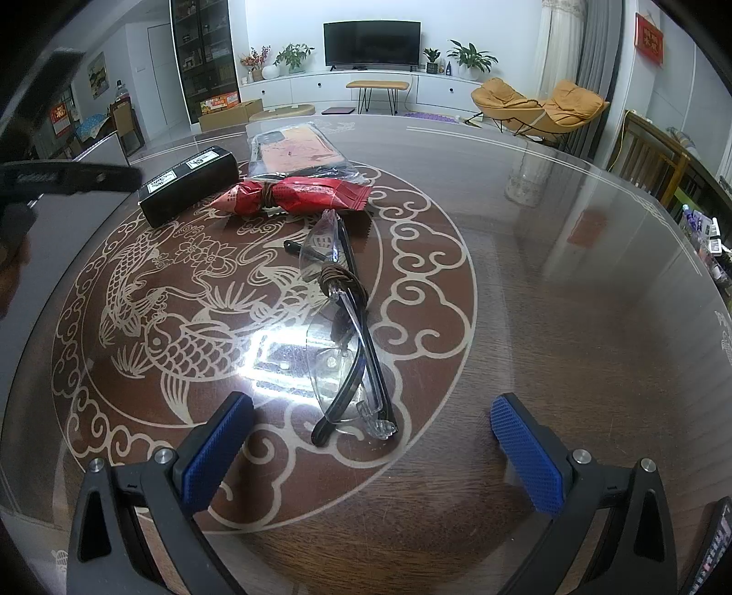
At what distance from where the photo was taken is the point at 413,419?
4.50 inches

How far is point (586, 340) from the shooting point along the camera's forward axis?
13.7cm

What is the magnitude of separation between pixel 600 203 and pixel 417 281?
12.41 inches

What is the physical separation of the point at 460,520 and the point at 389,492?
32 mm

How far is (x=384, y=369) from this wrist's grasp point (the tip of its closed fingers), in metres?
0.012

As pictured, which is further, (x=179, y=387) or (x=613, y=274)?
(x=613, y=274)

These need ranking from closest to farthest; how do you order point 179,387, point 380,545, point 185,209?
point 380,545 < point 179,387 < point 185,209

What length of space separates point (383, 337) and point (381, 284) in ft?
0.116

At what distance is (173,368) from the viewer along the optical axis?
12.5 cm

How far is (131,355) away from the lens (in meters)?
0.127

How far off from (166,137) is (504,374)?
446.0 centimetres

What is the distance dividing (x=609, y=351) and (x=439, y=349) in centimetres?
11.6

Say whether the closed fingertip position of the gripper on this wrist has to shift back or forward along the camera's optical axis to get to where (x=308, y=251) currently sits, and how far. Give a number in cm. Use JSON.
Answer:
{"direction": "forward", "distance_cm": 3.4}

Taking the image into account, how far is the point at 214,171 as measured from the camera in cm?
21.9

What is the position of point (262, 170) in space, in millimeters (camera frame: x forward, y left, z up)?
(235, 108, 139)

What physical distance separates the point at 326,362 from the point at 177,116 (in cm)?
454.4

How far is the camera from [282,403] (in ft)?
0.386

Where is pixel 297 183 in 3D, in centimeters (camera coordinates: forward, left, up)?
(19.3, 5.8, 9.7)

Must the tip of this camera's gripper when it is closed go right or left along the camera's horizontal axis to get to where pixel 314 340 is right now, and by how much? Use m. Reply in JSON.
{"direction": "left", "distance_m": 0.030}

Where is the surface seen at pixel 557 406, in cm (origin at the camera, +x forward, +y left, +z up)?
(11.4, -9.1, -4.6)

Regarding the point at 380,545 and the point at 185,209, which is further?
the point at 185,209

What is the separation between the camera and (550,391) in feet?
0.392

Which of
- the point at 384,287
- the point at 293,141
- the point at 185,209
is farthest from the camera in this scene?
the point at 293,141

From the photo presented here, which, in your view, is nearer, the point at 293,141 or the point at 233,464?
the point at 233,464

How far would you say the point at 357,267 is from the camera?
0.170 m

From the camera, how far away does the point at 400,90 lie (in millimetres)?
2244

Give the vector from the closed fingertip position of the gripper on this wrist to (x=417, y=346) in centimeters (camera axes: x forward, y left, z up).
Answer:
(0.7, -2.0, 2.0)
